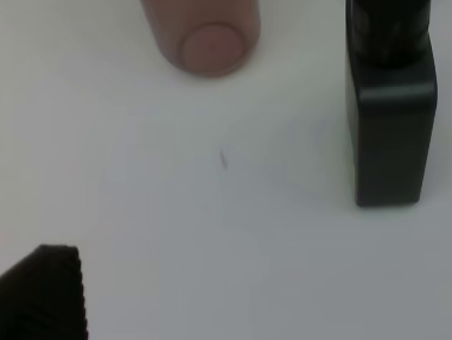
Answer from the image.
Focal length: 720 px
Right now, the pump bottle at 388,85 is 0.171 m from the gripper tips.
